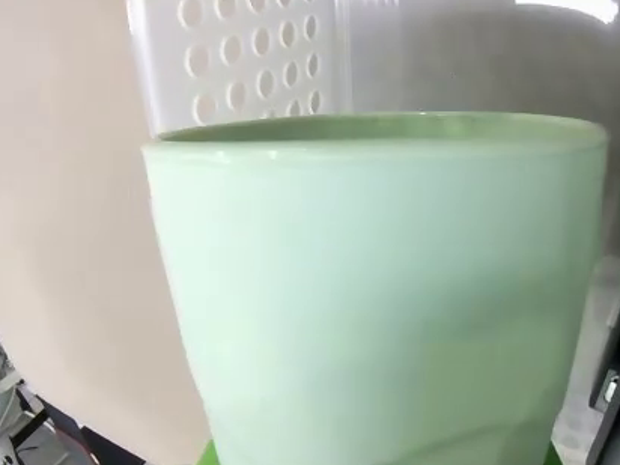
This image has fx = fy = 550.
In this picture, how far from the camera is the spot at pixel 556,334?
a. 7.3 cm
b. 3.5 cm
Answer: a. 7.3 cm
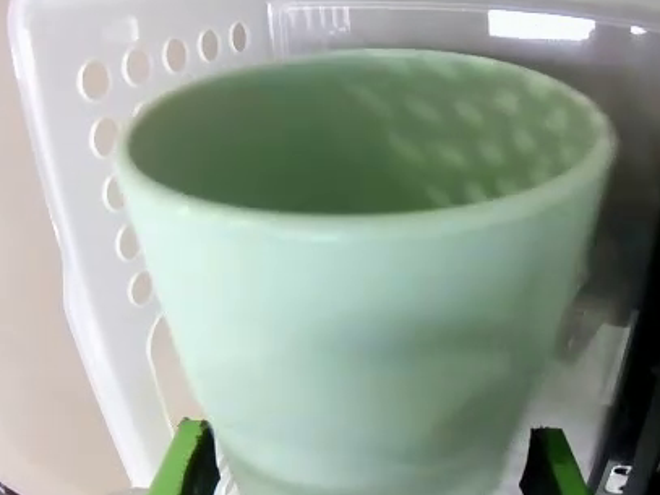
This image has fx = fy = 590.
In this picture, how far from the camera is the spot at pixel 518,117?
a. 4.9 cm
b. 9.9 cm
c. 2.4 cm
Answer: b. 9.9 cm
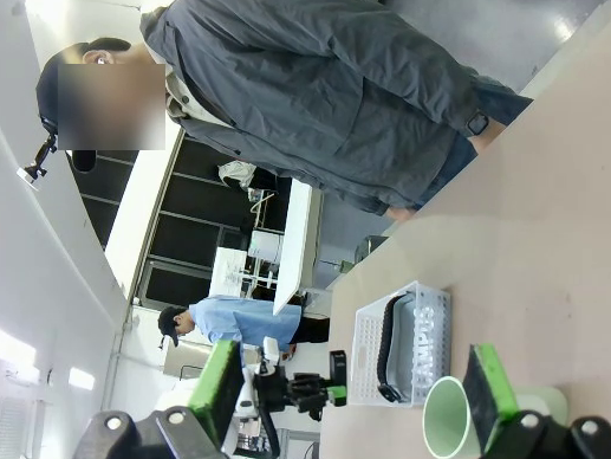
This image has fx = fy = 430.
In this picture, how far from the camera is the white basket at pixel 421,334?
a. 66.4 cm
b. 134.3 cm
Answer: a. 66.4 cm
